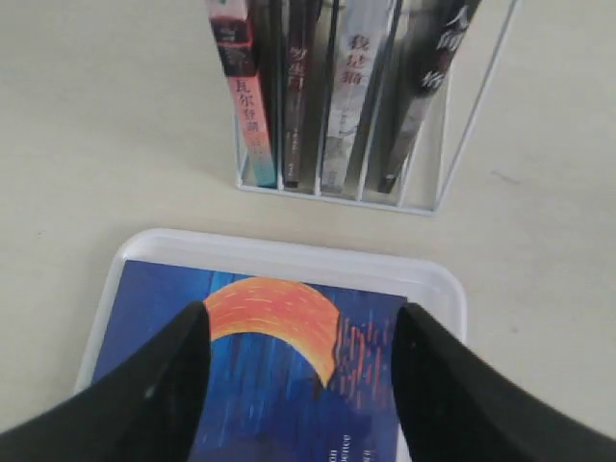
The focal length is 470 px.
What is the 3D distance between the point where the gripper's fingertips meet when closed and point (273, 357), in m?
0.22

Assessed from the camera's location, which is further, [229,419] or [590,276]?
[590,276]

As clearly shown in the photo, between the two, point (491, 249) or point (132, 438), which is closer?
point (132, 438)

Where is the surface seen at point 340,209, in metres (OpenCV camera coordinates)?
(0.027, -0.001, 0.376)

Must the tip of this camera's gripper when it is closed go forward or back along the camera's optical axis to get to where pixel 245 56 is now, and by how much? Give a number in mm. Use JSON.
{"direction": "forward", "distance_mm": 112}

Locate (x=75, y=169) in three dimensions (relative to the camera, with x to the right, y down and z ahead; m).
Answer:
(-0.193, -0.034, 0.399)

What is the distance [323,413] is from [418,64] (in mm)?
224

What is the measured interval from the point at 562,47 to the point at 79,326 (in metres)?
0.45

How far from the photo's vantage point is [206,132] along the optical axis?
0.41 meters

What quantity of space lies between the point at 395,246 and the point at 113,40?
318 millimetres

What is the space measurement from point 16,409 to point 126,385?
33.0 centimetres

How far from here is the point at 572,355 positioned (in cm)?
33.1

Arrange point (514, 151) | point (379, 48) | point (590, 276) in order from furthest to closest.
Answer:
point (514, 151) > point (590, 276) > point (379, 48)

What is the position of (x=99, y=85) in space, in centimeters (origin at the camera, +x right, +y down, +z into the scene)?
(-18.4, -11.2, 42.7)

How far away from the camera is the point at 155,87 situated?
42.3 cm

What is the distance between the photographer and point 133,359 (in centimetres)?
8.7

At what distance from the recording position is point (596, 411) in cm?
31.8

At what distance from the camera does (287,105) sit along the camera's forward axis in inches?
10.59

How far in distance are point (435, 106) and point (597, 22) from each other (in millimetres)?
167

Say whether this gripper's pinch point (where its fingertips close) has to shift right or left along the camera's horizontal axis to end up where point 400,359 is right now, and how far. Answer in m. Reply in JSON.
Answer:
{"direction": "right", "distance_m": 0.023}

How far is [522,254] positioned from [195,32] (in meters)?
0.34

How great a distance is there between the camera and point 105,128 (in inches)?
16.17

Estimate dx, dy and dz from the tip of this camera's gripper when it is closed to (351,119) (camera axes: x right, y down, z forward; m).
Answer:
(0.027, -0.084, 0.153)

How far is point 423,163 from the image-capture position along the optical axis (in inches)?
15.17

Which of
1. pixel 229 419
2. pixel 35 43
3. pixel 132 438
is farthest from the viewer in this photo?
pixel 35 43

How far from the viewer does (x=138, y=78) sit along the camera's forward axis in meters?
0.43

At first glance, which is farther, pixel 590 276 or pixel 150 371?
pixel 590 276
